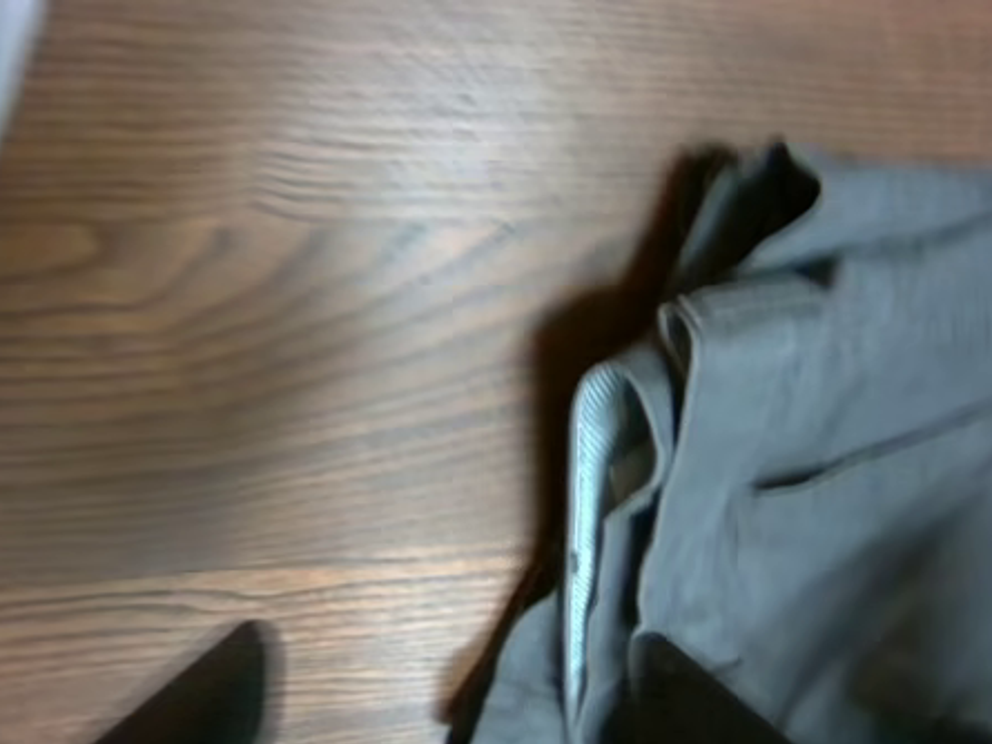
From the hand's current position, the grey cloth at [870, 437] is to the right.
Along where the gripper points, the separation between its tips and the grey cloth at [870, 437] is 7 in.
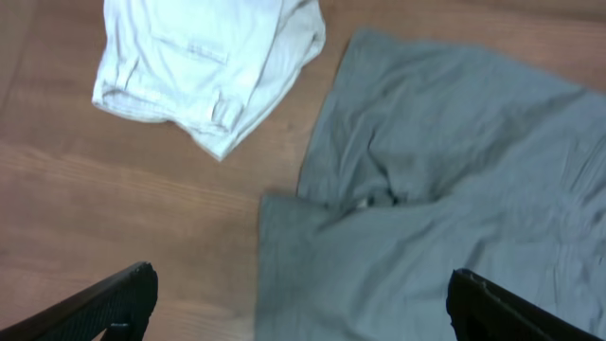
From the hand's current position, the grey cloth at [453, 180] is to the right.
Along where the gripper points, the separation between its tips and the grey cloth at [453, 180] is 13 in.
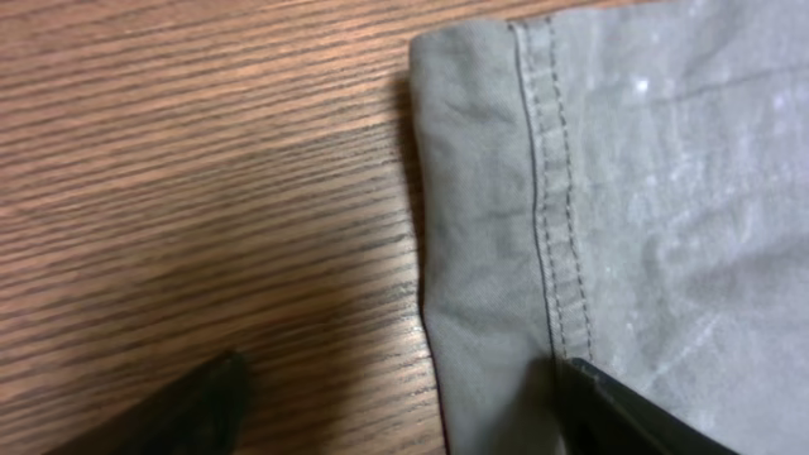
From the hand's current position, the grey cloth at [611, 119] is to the right.
